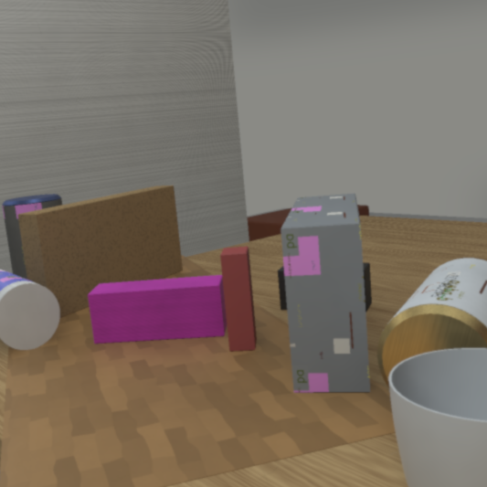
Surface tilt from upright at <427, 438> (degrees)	4
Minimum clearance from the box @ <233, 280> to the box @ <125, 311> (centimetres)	1.4
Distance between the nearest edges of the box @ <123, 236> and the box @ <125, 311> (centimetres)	7.8
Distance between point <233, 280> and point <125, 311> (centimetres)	10.8
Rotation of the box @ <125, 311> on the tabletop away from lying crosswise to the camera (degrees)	2
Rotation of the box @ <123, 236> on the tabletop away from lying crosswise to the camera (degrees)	58
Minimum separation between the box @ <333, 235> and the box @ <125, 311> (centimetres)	6.5
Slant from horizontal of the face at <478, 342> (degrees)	89
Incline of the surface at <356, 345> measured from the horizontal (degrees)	90
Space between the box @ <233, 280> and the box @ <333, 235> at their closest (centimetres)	3.5
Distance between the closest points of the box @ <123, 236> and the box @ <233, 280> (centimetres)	20.6
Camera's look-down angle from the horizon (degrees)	10
